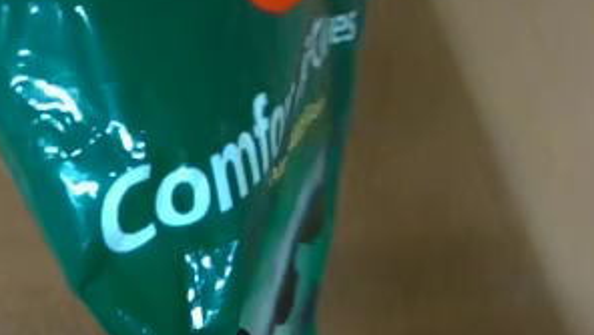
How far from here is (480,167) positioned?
395 mm

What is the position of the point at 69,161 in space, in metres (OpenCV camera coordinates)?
(-0.024, -0.001, 0.065)

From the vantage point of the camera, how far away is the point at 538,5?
0.377 meters

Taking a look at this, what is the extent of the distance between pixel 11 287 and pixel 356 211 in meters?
0.171

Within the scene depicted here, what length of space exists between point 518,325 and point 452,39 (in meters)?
0.173

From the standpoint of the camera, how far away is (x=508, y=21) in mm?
394

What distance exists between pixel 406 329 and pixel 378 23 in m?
0.179

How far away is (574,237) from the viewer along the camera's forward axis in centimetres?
38.0

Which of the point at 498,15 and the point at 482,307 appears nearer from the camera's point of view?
the point at 482,307

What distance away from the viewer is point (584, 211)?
1.227 ft

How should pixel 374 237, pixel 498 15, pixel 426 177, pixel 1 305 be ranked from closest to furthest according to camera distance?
pixel 1 305
pixel 374 237
pixel 426 177
pixel 498 15

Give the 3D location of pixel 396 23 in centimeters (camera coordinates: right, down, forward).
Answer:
(5.9, -8.9, 40.6)

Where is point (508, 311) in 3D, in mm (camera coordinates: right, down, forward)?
(108, 75, 366)

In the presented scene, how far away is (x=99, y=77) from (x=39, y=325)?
20.9cm

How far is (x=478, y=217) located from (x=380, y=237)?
70 millimetres

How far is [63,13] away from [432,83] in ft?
1.169

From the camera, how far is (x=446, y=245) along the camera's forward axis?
1.185 feet

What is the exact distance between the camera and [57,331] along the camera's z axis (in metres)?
0.247

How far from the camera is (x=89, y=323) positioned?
256 mm

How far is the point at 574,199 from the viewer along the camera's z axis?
1.237 feet

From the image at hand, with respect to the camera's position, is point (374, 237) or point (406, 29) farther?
point (406, 29)

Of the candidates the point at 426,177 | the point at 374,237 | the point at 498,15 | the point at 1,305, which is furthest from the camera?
the point at 498,15
